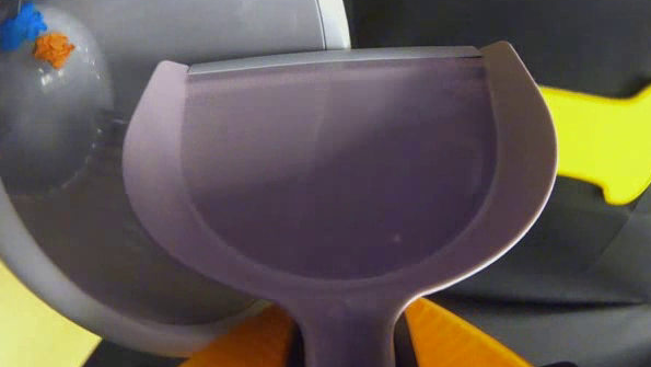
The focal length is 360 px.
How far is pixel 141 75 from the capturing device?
0.716ft

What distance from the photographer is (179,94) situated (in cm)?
18.5

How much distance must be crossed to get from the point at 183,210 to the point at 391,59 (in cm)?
14.2

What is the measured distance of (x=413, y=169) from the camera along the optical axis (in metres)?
0.168

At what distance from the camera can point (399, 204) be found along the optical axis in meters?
0.165

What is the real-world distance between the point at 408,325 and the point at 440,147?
0.101 meters

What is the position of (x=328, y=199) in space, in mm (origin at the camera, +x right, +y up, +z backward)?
(2, -9, -169)

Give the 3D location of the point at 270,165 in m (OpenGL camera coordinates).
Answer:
(-0.028, 0.010, -0.176)

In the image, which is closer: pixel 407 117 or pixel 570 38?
pixel 407 117

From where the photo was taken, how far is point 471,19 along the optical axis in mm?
347

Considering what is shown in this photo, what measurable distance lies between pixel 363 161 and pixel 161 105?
0.114 m

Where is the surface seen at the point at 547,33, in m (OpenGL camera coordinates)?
(0.260, 0.192, -0.314)

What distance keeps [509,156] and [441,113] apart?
0.044m

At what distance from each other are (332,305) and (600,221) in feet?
1.692

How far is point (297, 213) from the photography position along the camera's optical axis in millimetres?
169

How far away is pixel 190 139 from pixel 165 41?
0.089 meters

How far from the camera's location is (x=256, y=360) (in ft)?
0.309

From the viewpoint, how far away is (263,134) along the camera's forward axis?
0.180m

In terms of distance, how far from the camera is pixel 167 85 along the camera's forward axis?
17.7 cm

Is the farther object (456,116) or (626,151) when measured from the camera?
(626,151)

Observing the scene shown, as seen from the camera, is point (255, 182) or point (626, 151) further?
point (626, 151)
